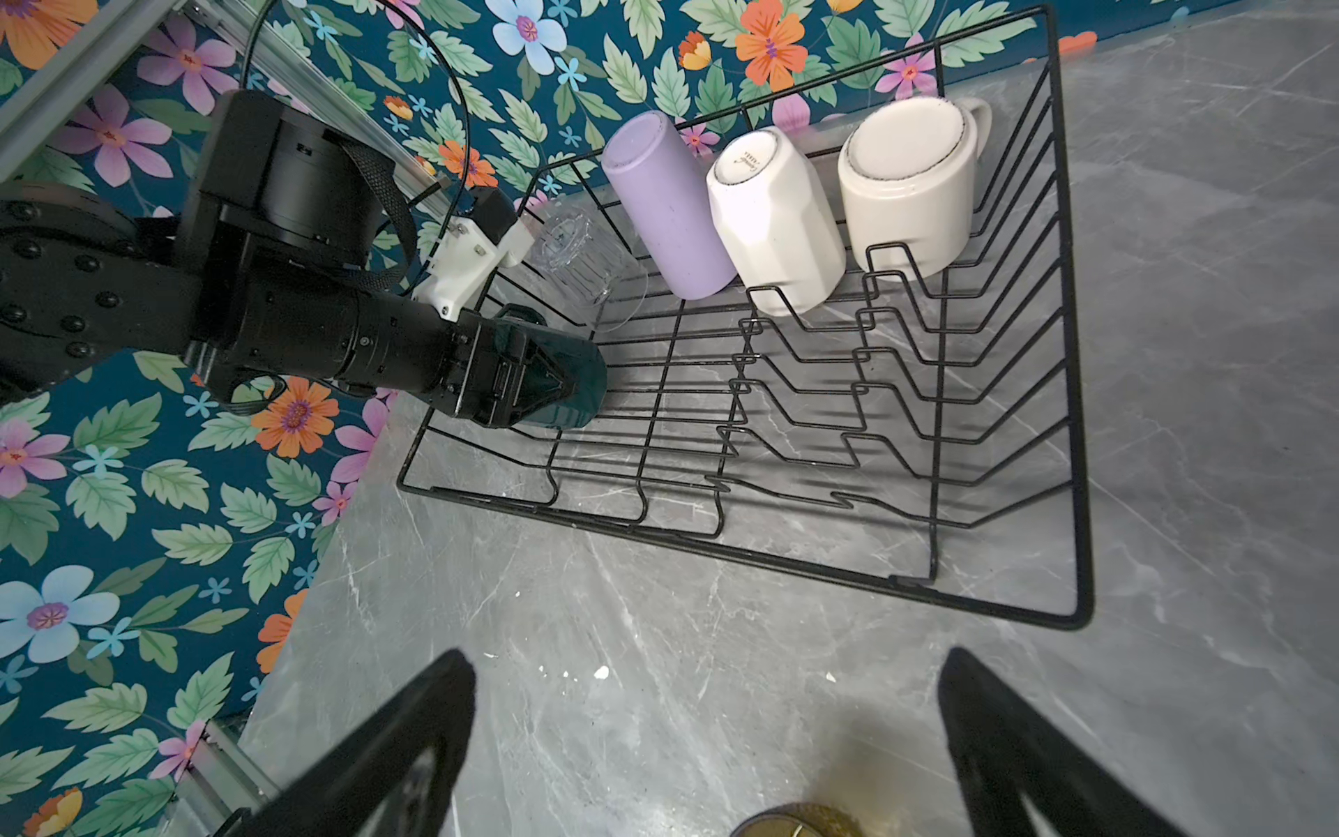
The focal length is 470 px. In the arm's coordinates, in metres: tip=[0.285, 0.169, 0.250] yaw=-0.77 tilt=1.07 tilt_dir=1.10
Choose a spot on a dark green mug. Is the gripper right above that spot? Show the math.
Dark green mug: pixel (572, 395)
Where the gripper would land: (885, 697)
Error right in the image ~ -0.198 m
Error up in the image ~ 0.204 m
Image right, in the arm's axes = (cos(yaw), sin(yaw)) = (cos(-0.77), sin(-0.77)) = (0.718, -0.696)
Image up, in the arm's axes = (-sin(yaw), cos(yaw)) = (0.696, 0.718)
Move = error right * image right + error up * image up = -0.198 * (0.718, -0.696) + 0.204 * (0.696, 0.718) = (0.000, 0.284) m
Goal = tip + move = (0.285, 0.169) + (0.000, 0.284) = (0.285, 0.453) m
Distance to move = sqrt(0.000**2 + 0.284**2) = 0.284 m
Lined up (within 0.02 m)? 0.284 >= 0.02, so no
